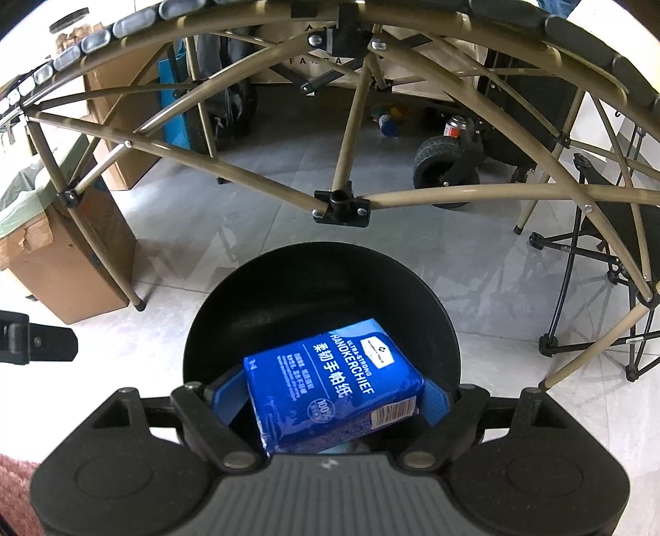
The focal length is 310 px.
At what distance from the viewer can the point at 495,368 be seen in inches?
19.56

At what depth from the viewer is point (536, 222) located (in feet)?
2.374

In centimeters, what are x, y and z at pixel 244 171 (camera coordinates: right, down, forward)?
(-7.4, -10.7, 23.8)

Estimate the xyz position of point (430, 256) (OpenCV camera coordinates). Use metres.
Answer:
(0.213, -0.088, 0.637)

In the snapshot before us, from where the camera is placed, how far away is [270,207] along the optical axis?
2.356ft

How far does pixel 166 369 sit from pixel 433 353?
0.460 metres

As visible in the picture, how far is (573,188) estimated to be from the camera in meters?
0.165

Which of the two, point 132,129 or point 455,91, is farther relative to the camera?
point 132,129

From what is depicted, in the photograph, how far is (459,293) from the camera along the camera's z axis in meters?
0.585

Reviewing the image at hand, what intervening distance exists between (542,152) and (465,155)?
504 mm

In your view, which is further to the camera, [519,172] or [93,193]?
[519,172]

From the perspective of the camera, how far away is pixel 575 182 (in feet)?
0.534

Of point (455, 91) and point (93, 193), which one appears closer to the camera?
point (455, 91)

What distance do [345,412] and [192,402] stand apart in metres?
0.056

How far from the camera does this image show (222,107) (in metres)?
0.620

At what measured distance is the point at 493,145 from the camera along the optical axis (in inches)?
26.80

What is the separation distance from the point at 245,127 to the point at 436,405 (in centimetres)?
81.8

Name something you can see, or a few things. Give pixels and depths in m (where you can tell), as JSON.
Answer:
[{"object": "round black waste bin", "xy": [264, 285], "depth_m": 0.295}, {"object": "black folding chair", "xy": [629, 237]}, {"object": "black wheel", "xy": [444, 171], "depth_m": 0.660}, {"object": "grey tiled floor", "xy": [256, 231], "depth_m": 0.674}]
